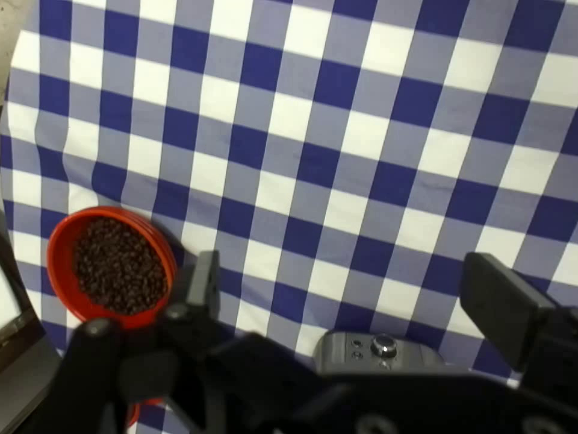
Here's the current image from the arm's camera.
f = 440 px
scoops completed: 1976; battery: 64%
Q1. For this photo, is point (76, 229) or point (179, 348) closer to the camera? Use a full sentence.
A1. In the depth comparison of point (76, 229) and point (179, 348), the closer one is point (179, 348).

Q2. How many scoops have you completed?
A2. I have completed 1976 scoops.

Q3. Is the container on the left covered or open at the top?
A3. It is open at the top.

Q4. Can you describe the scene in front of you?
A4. I'm looking down at a checked cloth, with a round container of dark beans on the left side. A silvery device with a knob and small buttons is partly visible near the bottom. My dark gripper covers much of the lower edge of the view.

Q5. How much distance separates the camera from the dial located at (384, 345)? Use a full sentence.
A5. The dial located at (384, 345) appears at a camera distance of 48.8 centimeters.

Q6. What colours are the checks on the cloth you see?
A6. The checks are dark blue and white, with paler greyish-blue squares between them.

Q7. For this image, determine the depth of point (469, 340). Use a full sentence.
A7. The distance from the camera to point (469, 340) is 52.4 centimeters.

